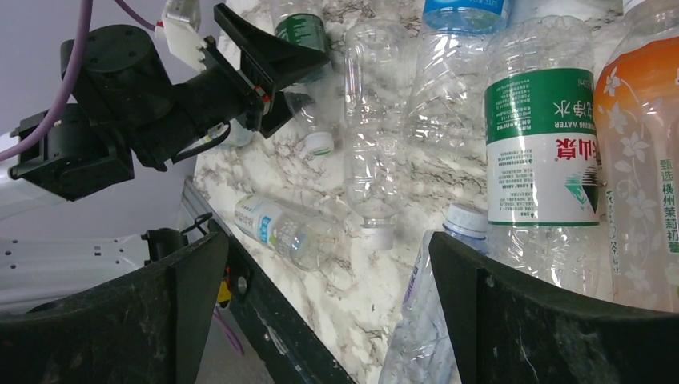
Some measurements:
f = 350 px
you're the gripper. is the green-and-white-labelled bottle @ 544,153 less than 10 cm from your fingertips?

no

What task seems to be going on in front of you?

Robot grippers seem to be picking up or sorting plastic bottles on a table.

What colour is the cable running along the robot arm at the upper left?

Purple

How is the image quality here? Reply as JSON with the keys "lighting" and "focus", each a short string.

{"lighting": "fairly dim and even", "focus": "mostly clear, slightly soft"}

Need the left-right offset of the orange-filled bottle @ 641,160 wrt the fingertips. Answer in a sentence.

With respect to the gripper tips, the lateral displacement of the orange-filled bottle @ 641,160 is 15.3 cm to the right.

